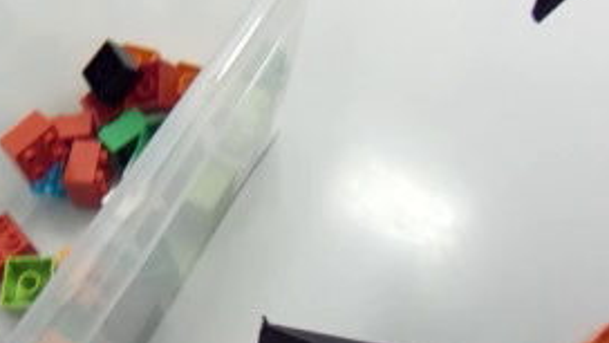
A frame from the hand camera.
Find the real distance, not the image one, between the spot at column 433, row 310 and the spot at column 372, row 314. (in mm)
They're about 40 millimeters apart.
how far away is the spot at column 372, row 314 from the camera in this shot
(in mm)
About 296 millimeters from the camera.
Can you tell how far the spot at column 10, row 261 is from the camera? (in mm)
It's roughly 253 millimeters from the lens.
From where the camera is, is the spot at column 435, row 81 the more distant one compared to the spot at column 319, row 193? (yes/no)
yes
